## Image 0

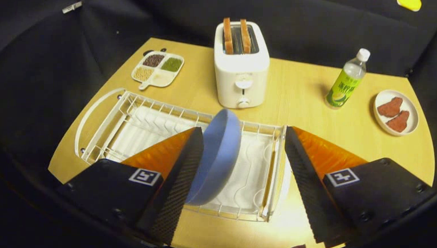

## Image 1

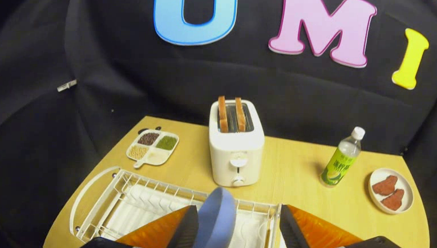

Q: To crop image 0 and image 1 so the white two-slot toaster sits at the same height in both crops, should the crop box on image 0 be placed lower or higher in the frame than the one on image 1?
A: higher
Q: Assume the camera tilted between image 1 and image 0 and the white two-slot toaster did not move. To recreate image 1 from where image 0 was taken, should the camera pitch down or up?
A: up
